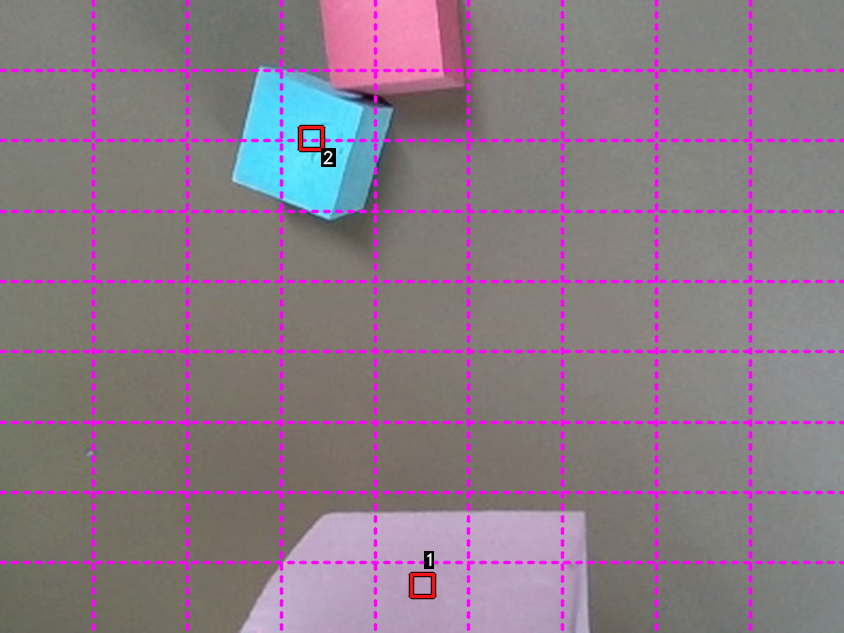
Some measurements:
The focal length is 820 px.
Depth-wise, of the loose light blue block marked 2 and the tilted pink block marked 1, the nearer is the tilted pink block.
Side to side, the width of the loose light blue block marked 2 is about 8 cm.
